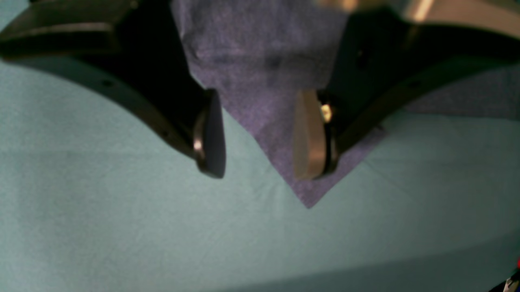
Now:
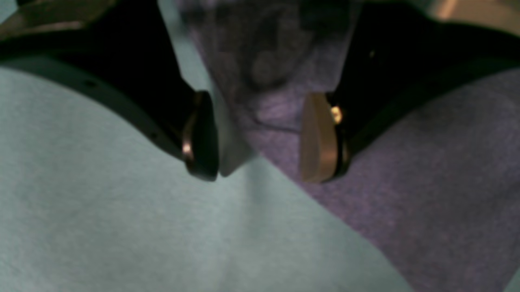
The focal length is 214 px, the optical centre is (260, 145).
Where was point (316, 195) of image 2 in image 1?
[226, 105]
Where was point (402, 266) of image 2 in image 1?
[266, 147]
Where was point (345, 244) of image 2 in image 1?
[238, 132]
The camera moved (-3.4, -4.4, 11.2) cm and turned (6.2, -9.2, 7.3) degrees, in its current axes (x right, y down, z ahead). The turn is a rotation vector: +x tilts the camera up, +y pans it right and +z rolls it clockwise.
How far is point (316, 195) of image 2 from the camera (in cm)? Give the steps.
In image 1: (226, 105)
Lens distortion: small
Corrected for the turn = (226, 105) rotated by (-6.2, 9.2, -7.3) degrees = (258, 131)
Disparity in y = 131 - 195 = -64 px
Pixels from centre = 131 - 145 = -14 px
Depth = (focal length * move down - pixels from centre * move ahead) / disparity = (214 * (-4.4) - (-14) * 11.2) / (-64) = (-941.6 - (-156.8)) / (-64) = -784.8 / (-64) = 12.3 cm
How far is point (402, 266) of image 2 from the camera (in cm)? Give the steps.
In image 1: (266, 147)
Lens distortion: small
Corrected for the turn = (266, 147) rotated by (-6.2, 9.2, -7.3) degrees = (303, 167)
Disparity in x = 303 - 402 = -99 px
Pixels from centre = 303 - 260 = 43 px
Depth = (focal length * move right - pixels from centre * move ahead) / disparity = (214 * (-3.4) - 43 * 11.2) / (-99) = (-727.6 - 481.6) / (-99) = -1209.2 / (-99) = 12.2 cm
